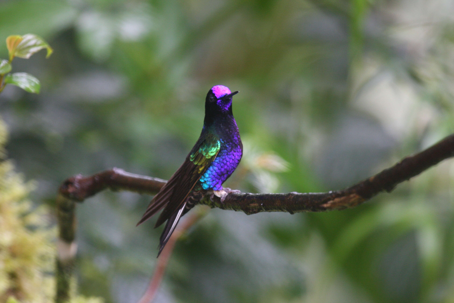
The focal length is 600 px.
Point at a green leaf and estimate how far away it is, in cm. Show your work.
Location: (31, 46)
Opposite edges: (16, 48), (48, 44)
Size in pixels = sqrt((48 - 16)^2 + (48 - 44)^2) = 32 px
Physical size ≈ 1.8 cm
Depth = focal length * physical size / size in pixels = 600 * 1.8 / 32 = 33.8 cm
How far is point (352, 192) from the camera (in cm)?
26.8
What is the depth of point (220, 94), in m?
0.345
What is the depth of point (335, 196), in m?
0.270
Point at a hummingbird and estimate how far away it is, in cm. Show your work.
Location: (201, 164)
Opposite edges: (157, 255), (236, 91)
Size in pixels = sqrt((236 - 157)^2 + (255 - 91)^2) = 182 px
Physical size ≈ 10.8 cm
Depth = focal length * physical size / size in pixels = 600 * 10.8 / 182 = 35.6 cm
